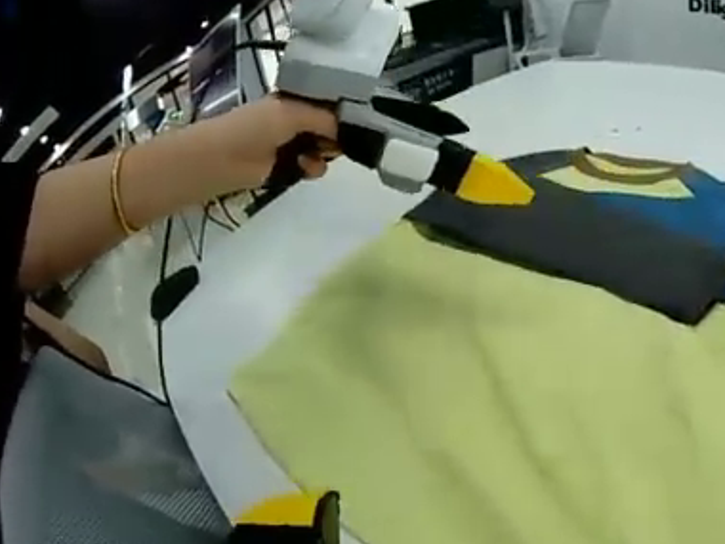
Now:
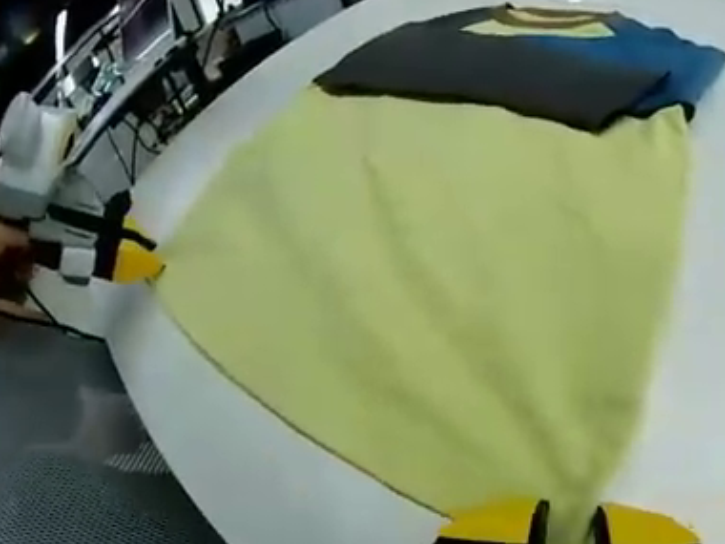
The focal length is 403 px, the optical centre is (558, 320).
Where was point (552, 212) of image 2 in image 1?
[629, 399]
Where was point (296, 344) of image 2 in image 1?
[407, 486]
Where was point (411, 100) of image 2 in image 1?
[504, 260]
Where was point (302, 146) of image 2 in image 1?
[404, 290]
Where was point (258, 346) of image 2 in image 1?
[370, 479]
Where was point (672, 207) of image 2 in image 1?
out of view
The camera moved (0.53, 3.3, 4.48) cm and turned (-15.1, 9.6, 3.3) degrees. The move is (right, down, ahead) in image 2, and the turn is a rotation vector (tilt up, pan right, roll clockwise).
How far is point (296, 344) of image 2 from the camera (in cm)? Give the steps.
Same point in image 1: (407, 486)
Lens distortion: too large to triangulate
Estimated depth ≈ 15.2 cm
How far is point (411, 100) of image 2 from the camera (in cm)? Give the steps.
Same point in image 1: (504, 260)
Lens distortion: too large to triangulate
Estimated depth ≈ 24.7 cm
